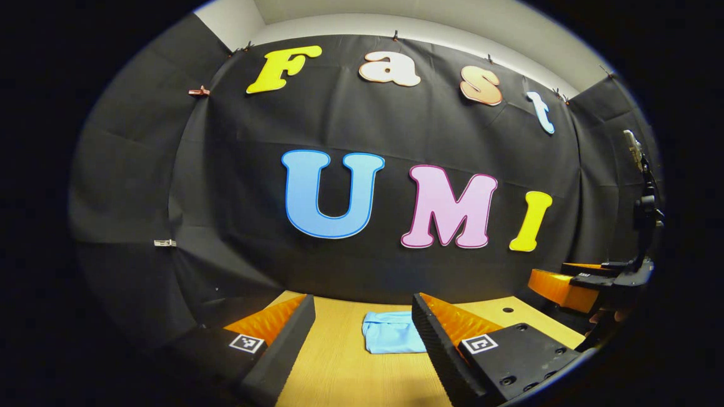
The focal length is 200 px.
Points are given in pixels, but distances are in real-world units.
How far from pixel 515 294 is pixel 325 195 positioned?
1010mm

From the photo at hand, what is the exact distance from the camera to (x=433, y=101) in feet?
2.05

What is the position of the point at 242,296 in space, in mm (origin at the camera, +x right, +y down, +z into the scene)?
(-502, 431, 646)

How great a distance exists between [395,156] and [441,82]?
0.43 m

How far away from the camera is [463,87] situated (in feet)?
2.03

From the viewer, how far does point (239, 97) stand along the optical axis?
614mm

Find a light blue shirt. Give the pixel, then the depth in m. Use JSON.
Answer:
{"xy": [393, 331], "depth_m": 0.510}

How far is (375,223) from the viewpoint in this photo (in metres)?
0.64

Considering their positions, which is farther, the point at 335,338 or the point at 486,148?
the point at 486,148

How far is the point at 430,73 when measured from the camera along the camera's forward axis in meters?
0.62

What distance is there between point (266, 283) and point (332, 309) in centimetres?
29.8

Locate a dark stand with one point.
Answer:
[643,203]

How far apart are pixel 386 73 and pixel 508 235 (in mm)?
867

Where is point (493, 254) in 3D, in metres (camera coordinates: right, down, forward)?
(0.519, 0.226, 0.651)

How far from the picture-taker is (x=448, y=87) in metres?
0.62

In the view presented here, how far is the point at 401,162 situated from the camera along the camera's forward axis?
24.91 inches

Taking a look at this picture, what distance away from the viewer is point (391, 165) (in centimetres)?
63.3

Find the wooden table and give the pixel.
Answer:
(340, 378)

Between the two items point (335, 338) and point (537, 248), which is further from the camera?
point (537, 248)
